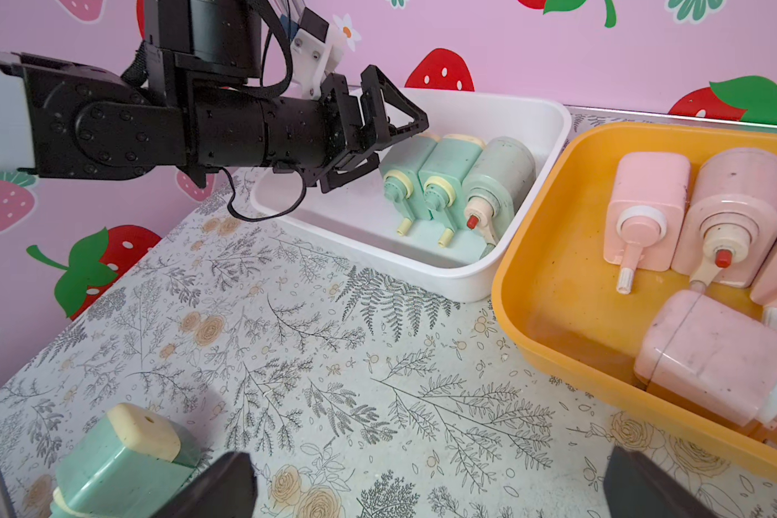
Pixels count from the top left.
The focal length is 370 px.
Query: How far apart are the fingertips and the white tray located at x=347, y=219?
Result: Around 43.8cm
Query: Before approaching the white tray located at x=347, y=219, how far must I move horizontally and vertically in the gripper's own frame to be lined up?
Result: Left by 11.2cm; down by 8.7cm
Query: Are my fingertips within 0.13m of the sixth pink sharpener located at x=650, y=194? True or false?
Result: False
